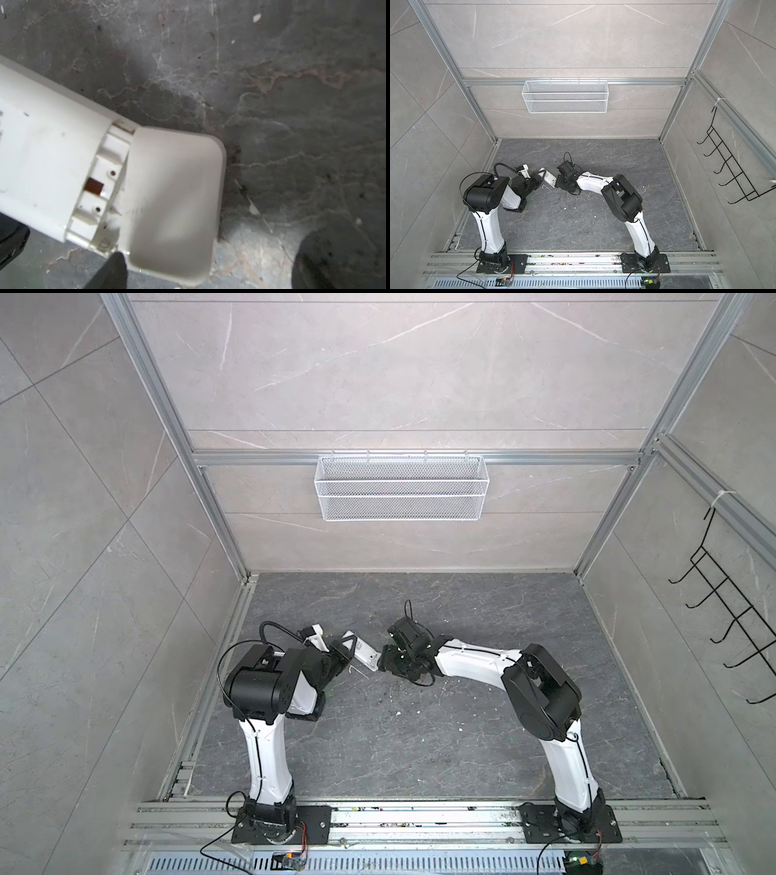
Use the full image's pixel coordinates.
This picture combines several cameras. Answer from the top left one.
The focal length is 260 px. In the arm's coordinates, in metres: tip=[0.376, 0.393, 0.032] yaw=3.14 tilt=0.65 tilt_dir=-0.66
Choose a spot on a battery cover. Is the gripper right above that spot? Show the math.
Battery cover: at (177, 197)
Spot straight below the gripper: (208, 264)
Gap right in the picture ≈ -0.012 m
Gap up in the picture ≈ 0.022 m
Picture right, in the arm's axes = (cos(yaw), sin(yaw)) = (cos(3.14), sin(3.14)) = (-1.000, 0.002)
Picture up, in the arm's axes = (-sin(yaw), cos(yaw)) = (-0.002, -1.000)
Move = gap right × picture right + gap up × picture up = -0.012 × (-1.000, 0.002) + 0.022 × (-0.002, -1.000) = (0.012, -0.022) m
Target = tip + move = (0.376, 0.393) + (0.012, -0.022) = (0.388, 0.371) m
Length of the move = √(0.012² + (-0.022)²) = 0.025 m
Lined up (within 0.02 m)? 0.025 ≥ 0.02, so no
